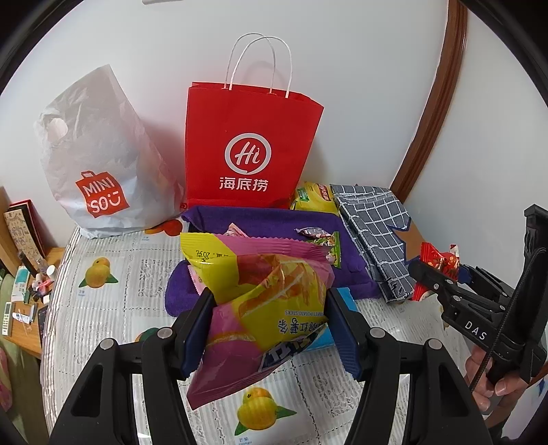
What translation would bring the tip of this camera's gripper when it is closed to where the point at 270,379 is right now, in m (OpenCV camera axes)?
(-0.001, 0.160, 0.113)

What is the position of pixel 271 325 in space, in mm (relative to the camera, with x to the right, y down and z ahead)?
(0, 38, 85)

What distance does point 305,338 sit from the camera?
0.305ft

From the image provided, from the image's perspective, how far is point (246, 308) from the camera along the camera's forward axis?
85 millimetres

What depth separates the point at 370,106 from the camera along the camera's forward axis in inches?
17.51

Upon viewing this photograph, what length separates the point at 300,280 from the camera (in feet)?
0.309

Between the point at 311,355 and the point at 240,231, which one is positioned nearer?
the point at 311,355

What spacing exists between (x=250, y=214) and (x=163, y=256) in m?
0.195

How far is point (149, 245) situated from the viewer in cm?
35.1

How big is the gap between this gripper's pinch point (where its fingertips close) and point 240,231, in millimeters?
261

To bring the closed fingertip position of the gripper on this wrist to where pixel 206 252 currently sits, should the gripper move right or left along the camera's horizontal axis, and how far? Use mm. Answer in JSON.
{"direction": "left", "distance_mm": 31}

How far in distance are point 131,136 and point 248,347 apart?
0.323m

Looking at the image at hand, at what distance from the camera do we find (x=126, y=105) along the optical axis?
0.216 m

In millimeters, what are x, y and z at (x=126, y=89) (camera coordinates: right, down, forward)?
(-296, -305, 273)

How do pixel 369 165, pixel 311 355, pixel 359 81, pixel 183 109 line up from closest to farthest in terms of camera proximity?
pixel 311 355 → pixel 183 109 → pixel 359 81 → pixel 369 165

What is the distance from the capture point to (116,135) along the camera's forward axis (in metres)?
0.211

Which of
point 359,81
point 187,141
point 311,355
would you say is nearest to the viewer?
point 311,355

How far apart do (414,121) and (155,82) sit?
0.736m

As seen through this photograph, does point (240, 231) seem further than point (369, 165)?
No

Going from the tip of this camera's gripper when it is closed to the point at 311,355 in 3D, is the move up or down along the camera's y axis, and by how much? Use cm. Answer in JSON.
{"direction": "down", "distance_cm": 14.3}

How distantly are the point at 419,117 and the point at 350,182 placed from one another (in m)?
0.358

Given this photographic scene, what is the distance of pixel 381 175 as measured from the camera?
634mm

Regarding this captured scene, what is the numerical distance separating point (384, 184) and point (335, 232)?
1.469 ft

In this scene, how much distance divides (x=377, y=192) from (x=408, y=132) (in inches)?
10.10

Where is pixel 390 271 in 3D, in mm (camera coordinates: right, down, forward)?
(246, 70, 380)

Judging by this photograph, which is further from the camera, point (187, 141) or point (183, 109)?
point (183, 109)

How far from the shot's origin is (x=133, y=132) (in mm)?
241
